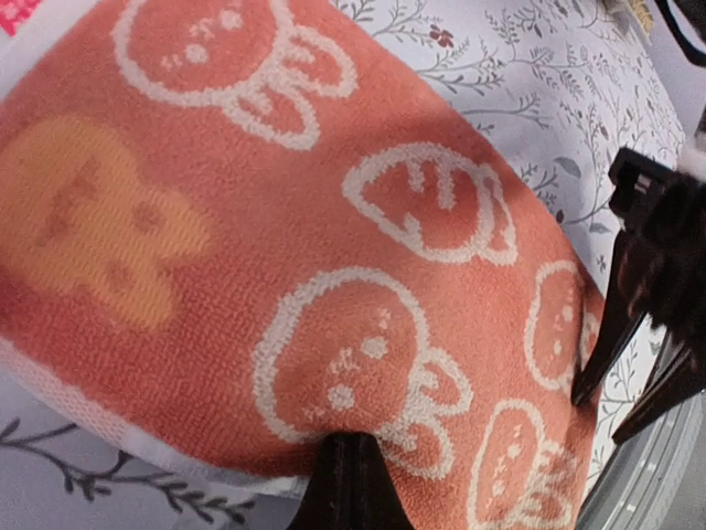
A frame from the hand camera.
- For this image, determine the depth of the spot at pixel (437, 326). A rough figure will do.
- 10 centimetres.
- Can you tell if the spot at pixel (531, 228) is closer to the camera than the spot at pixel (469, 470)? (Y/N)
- N.
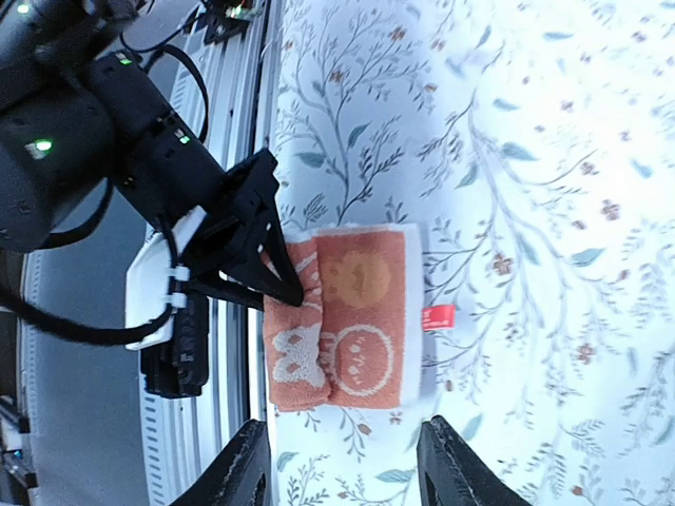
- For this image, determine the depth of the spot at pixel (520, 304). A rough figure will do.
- 22 centimetres.
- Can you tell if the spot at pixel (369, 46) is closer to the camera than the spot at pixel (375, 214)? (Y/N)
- N.
